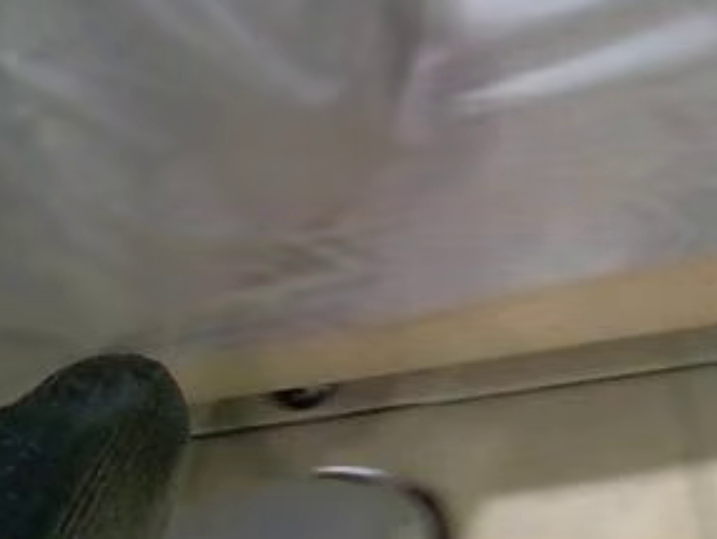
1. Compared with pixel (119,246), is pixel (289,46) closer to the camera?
Yes
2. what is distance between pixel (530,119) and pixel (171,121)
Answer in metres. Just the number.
0.143
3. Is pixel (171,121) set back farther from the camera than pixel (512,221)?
No
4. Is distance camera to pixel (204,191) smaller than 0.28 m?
No
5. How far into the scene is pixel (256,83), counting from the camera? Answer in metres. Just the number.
0.364
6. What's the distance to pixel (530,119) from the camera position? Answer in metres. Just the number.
0.412
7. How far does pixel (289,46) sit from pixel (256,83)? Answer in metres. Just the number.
0.018
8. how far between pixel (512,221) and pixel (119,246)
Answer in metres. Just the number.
0.183
